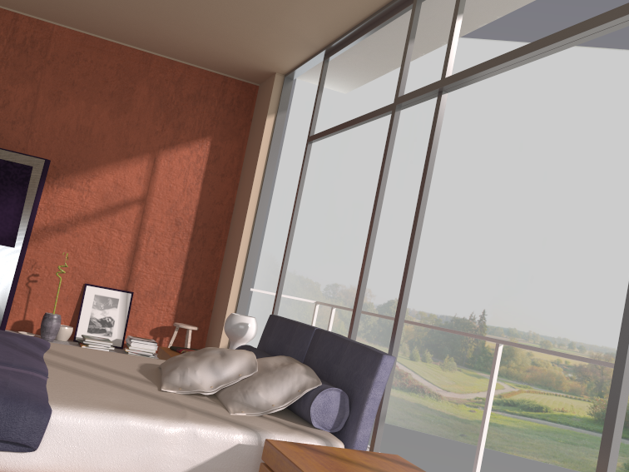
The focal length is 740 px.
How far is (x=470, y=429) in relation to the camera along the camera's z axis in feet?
73.2

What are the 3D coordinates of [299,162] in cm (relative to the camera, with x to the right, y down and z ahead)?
(-52, -251, 2540)

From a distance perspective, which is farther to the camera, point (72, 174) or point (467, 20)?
point (72, 174)

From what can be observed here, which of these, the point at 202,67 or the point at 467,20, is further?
the point at 202,67

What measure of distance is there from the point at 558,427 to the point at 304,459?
2096 cm

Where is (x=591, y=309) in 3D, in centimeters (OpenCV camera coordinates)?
(822, 218, 2172)

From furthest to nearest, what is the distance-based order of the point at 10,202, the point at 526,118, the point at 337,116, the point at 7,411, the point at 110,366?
the point at 337,116
the point at 526,118
the point at 10,202
the point at 110,366
the point at 7,411

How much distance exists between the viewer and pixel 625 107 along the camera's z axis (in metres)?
22.2

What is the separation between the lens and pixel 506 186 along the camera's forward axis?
75.6ft

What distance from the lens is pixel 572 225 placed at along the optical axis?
22245mm

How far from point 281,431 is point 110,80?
5171 millimetres

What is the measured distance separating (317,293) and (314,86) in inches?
282

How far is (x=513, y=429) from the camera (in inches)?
863

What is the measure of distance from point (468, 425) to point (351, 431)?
67.0 ft

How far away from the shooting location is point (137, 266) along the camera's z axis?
23.7 feet

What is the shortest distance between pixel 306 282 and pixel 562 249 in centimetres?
826

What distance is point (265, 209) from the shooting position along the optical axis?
23.2 feet

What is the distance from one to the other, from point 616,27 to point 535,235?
2047 cm

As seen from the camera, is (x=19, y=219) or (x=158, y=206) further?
(x=158, y=206)

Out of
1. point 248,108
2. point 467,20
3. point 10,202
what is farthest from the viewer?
point 248,108

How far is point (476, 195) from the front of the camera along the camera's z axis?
917 inches

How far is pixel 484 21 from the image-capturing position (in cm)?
499

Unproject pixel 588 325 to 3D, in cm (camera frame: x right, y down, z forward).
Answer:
(814, 264, 2169)
